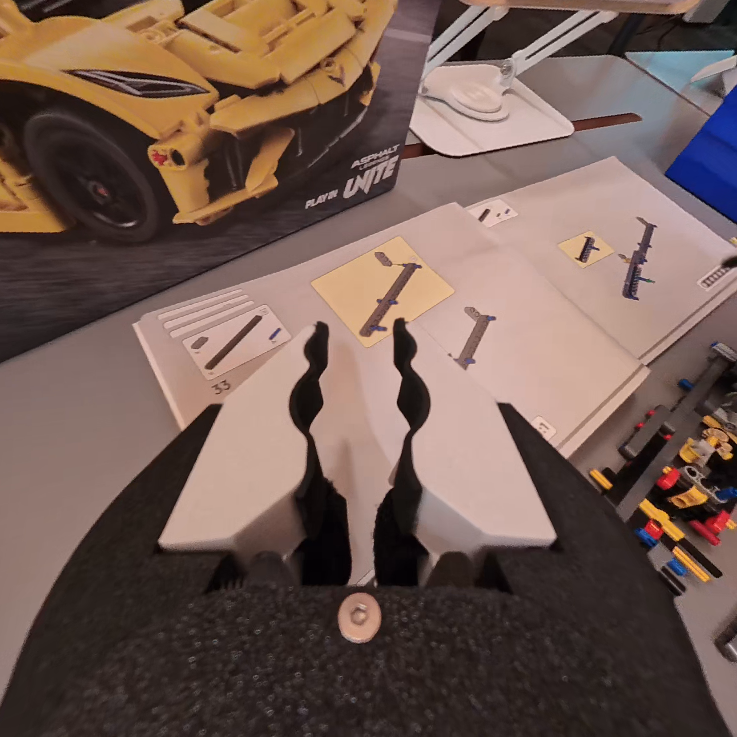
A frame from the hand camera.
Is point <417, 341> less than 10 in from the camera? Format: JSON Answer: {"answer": true}
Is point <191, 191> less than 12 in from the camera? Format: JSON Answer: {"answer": true}
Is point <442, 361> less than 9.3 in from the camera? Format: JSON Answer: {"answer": true}
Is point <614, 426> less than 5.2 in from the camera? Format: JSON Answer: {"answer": false}
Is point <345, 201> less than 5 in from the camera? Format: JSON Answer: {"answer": false}
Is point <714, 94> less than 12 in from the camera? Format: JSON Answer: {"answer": false}
